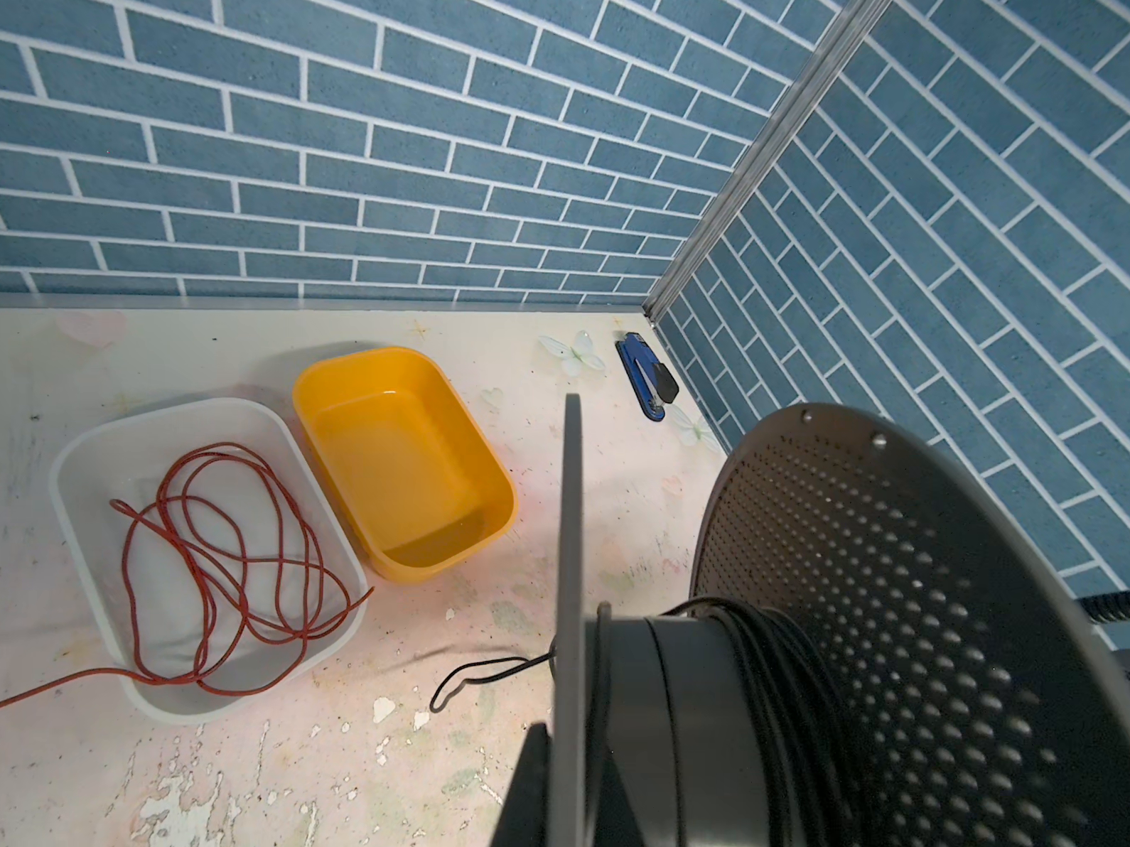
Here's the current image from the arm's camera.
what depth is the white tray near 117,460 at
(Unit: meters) The camera is 0.411 meters from the white tray near 117,460.
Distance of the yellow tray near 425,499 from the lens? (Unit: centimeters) About 54.4 centimeters from the camera.
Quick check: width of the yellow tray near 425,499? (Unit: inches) I'd put it at 6.8 inches.
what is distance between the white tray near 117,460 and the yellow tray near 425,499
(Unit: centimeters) Just about 26.6 centimeters.
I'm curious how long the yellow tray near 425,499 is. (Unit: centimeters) It's 24.5 centimeters long.
